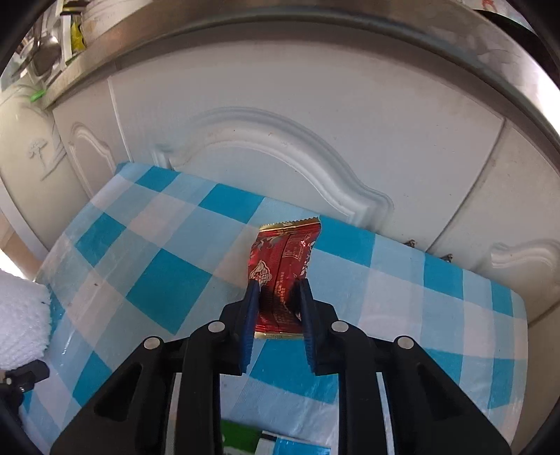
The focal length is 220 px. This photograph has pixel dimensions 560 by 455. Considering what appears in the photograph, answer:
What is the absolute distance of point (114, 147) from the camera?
0.250 m

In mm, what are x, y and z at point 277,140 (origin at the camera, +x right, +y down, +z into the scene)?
(-3, -76, 169)

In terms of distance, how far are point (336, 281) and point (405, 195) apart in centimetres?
9.3

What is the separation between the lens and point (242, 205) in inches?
8.00

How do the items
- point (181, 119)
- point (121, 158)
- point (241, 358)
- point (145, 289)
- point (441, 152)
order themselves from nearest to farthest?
1. point (241, 358)
2. point (441, 152)
3. point (145, 289)
4. point (181, 119)
5. point (121, 158)

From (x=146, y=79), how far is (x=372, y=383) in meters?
0.285

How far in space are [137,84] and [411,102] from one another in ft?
0.867

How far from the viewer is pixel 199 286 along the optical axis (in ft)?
0.485

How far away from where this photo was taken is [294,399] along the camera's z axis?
10.3cm

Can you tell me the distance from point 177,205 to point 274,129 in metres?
0.121

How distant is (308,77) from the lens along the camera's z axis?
121 millimetres

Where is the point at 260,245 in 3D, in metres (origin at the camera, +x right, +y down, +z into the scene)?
(-0.014, 0.009, 0.141)

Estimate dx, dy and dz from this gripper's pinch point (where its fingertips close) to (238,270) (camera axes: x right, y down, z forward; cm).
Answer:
(-3.4, -0.7, 3.0)

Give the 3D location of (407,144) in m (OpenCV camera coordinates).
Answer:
(0.092, -0.064, 0.128)

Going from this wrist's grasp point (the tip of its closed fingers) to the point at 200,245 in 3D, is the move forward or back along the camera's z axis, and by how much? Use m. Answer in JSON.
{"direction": "forward", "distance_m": 0.042}

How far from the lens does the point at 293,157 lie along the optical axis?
17.6cm

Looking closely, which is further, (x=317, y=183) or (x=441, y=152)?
(x=317, y=183)

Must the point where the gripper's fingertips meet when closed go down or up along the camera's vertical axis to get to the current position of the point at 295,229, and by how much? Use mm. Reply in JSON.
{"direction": "up", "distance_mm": 38}

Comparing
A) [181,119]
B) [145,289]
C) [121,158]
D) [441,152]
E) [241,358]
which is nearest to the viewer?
[241,358]

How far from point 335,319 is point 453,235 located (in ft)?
0.548

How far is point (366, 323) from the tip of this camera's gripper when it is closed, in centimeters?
6.7

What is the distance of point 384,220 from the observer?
0.187 m

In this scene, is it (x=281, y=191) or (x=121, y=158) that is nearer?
(x=281, y=191)

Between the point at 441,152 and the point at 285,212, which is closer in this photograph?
the point at 441,152

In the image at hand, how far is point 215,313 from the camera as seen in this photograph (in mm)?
136

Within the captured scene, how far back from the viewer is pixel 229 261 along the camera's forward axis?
16.3cm

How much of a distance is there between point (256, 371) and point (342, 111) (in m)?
0.183
